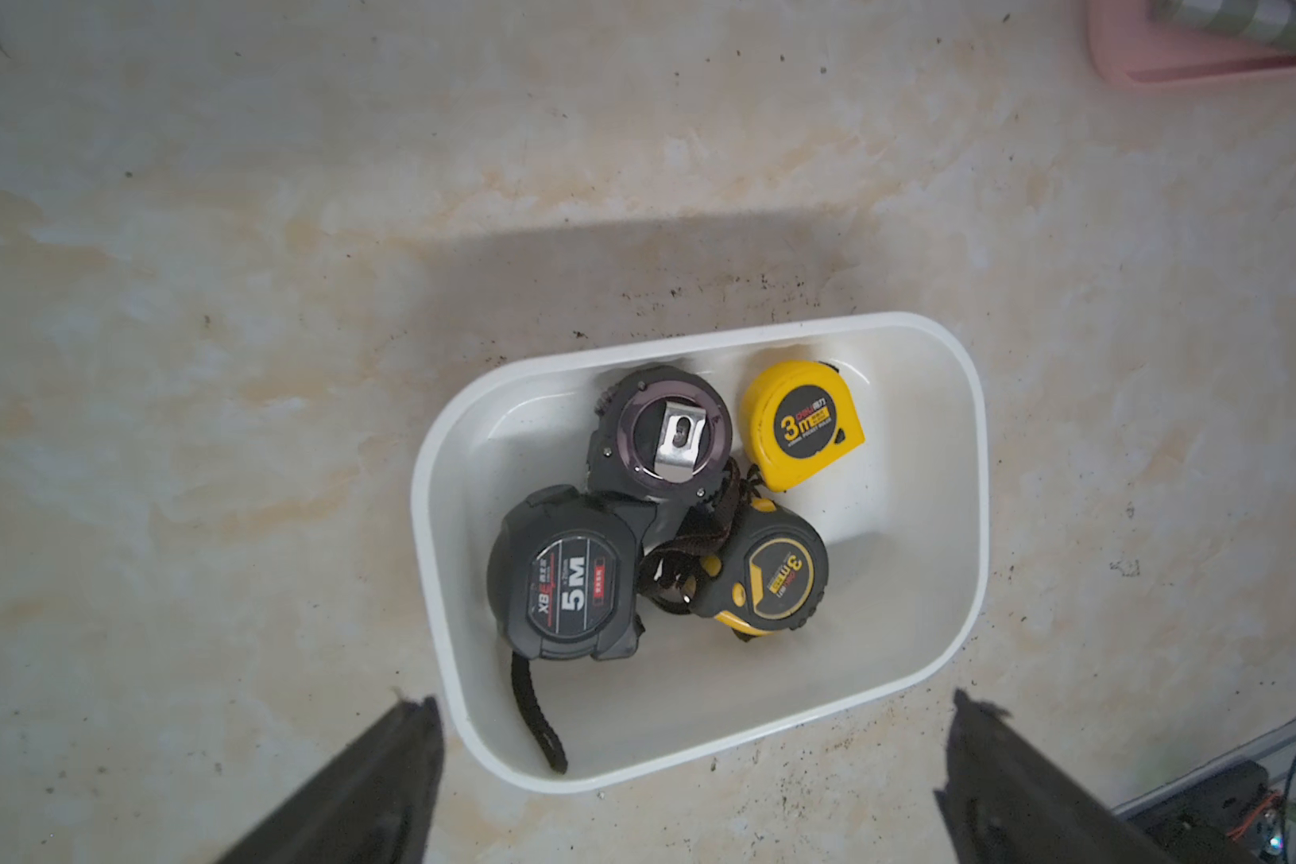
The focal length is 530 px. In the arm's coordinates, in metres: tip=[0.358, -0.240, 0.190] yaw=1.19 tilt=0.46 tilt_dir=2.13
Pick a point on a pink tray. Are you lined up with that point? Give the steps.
Pink tray: pixel (1148, 54)
Going straight down, the gripper lands at: (583, 510)
Gap right in the image: about 0.329 m
Gap up in the image: about 0.221 m
Image right, in the arm's axes = (cos(yaw), sin(yaw)) = (cos(1.19), sin(1.19)) = (0.372, 0.928)
Image up, in the arm's axes = (-sin(yaw), cos(yaw)) = (-0.928, 0.372)
Move = gap right * image right + gap up * image up = 0.329 * (0.372, 0.928) + 0.221 * (-0.928, 0.372) = (-0.083, 0.388) m
Goal = tip + move = (0.358, -0.240) + (-0.083, 0.388) = (0.275, 0.148) m
Length of the move = sqrt((-0.083)^2 + 0.388^2) = 0.397 m
Lined up (within 0.02 m)? 0.397 >= 0.02, so no
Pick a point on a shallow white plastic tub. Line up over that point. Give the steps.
Shallow white plastic tub: pixel (703, 690)
Going straight down, the gripper lands at: (583, 510)
Gap right in the image: about 0.052 m
Gap up in the image: about -0.081 m
Image right, in the arm's axes = (cos(yaw), sin(yaw)) = (cos(1.19), sin(1.19)) = (0.372, 0.928)
Image up, in the arm's axes = (-sin(yaw), cos(yaw)) = (-0.928, 0.372)
Move = gap right * image right + gap up * image up = 0.052 * (0.372, 0.928) + (-0.081) * (-0.928, 0.372) = (0.095, 0.018) m
Goal = tip + move = (0.358, -0.240) + (0.095, 0.018) = (0.453, -0.222) m
Length of the move = sqrt(0.095^2 + 0.018^2) = 0.097 m
Lined up already (within 0.02 m)? 0.097 >= 0.02, so no
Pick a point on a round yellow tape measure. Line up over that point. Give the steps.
Round yellow tape measure: pixel (798, 415)
Going straight down, the gripper lands at: (583, 510)
Gap right in the image: about 0.103 m
Gap up in the image: about 0.034 m
Image right, in the arm's axes = (cos(yaw), sin(yaw)) = (cos(1.19), sin(1.19)) = (0.372, 0.928)
Image up, in the arm's axes = (-sin(yaw), cos(yaw)) = (-0.928, 0.372)
Move = gap right * image right + gap up * image up = 0.103 * (0.372, 0.928) + 0.034 * (-0.928, 0.372) = (0.007, 0.108) m
Goal = tip + move = (0.358, -0.240) + (0.007, 0.108) = (0.365, -0.132) m
Length of the move = sqrt(0.007^2 + 0.108^2) = 0.108 m
Lined up already (within 0.02 m)? 0.108 >= 0.02, so no
